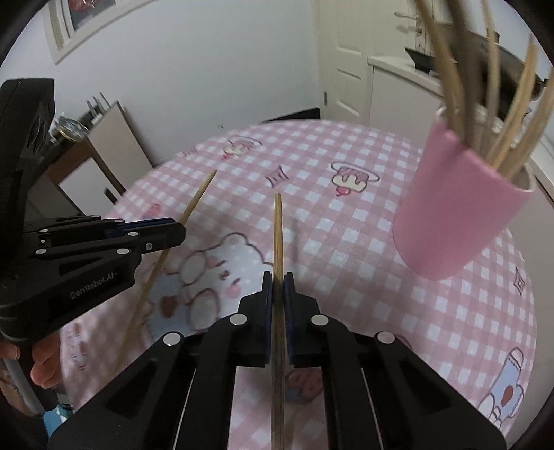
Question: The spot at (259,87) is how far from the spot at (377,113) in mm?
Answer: 1147 mm

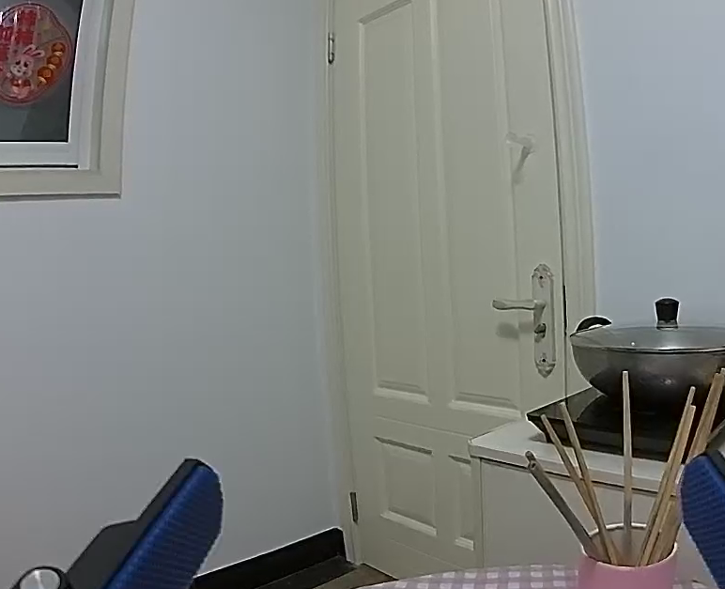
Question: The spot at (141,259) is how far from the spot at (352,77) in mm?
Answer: 863 mm

